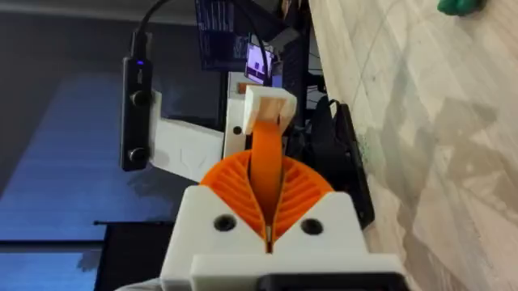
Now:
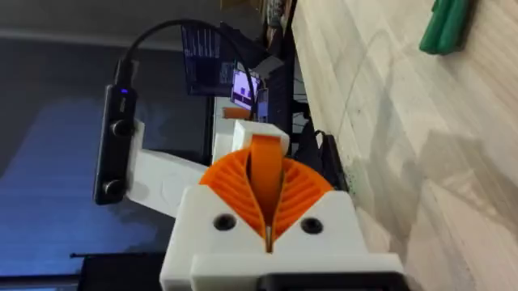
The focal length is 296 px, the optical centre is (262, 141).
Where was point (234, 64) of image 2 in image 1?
[248, 38]
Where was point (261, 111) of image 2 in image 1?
[275, 84]
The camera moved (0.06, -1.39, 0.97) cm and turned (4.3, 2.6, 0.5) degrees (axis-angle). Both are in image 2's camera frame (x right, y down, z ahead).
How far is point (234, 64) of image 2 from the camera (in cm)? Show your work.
In image 1: (248, 38)
Lens distortion: small
Corrected for the turn = (248, 38) rotated by (-4.3, -2.6, -0.5) degrees = (234, 62)
Shift in y = 62 - 64 = -2 px, too small to triangulate
Estimated depth ~ 111.0 cm
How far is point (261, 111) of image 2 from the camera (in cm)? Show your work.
In image 1: (275, 84)
Lens distortion: small
Corrected for the turn = (275, 84) rotated by (-4.3, -2.6, -0.5) degrees = (261, 107)
Shift in y = 107 - 111 = -4 px, too small to triangulate
Estimated depth ~ 111.3 cm
